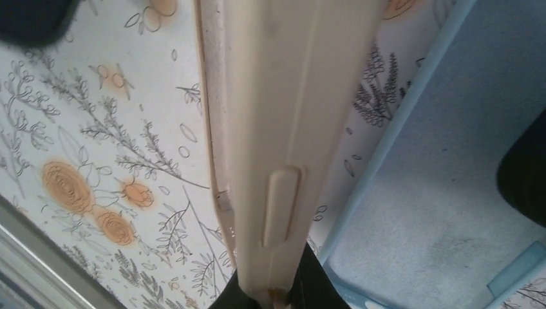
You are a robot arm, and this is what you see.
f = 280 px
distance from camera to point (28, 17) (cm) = 13.2
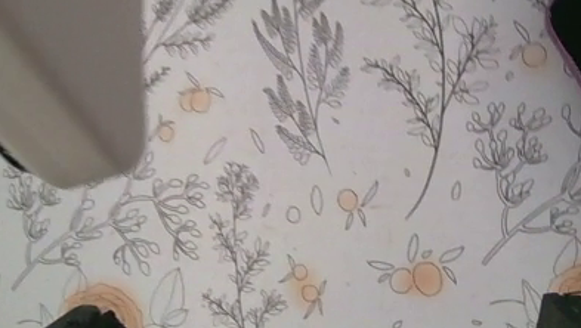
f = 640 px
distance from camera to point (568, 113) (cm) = 22.8
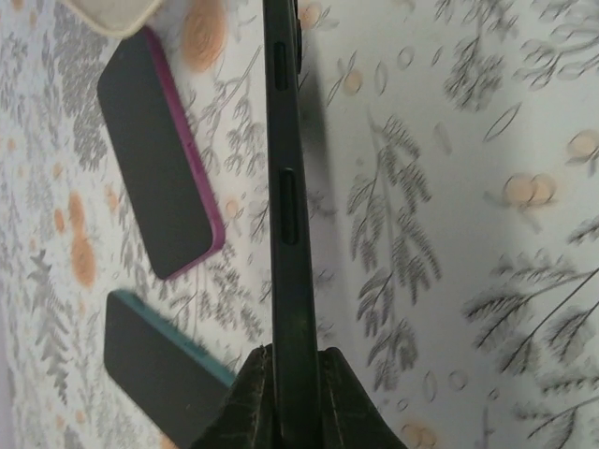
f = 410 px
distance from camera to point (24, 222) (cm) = 41.9
